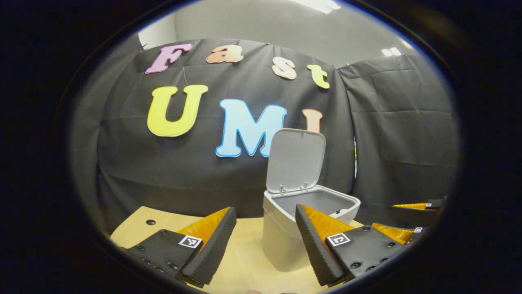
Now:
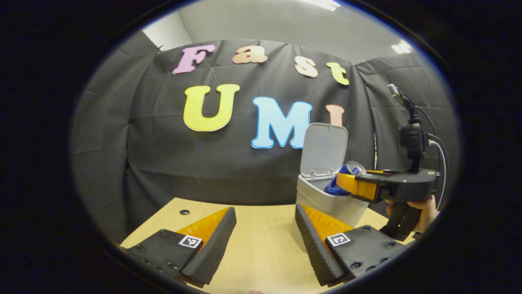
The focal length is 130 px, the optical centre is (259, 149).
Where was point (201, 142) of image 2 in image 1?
[164, 148]
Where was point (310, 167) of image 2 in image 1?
[280, 180]
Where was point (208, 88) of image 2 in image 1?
[175, 89]
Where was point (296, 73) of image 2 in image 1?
[272, 74]
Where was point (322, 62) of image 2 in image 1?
[302, 64]
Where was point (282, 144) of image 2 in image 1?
[251, 153]
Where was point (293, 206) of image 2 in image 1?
[265, 220]
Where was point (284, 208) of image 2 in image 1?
[255, 222]
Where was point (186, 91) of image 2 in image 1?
[153, 92]
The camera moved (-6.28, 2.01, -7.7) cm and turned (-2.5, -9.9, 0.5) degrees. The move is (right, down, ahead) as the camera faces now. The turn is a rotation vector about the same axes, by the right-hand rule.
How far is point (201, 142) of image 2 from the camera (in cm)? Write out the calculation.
Same point in image 1: (164, 148)
Lens distortion: too large to triangulate
Depth ≈ 68.8 cm
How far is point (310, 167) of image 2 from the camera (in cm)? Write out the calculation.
Same point in image 1: (280, 180)
Lens distortion: too large to triangulate
Depth ≈ 48.2 cm
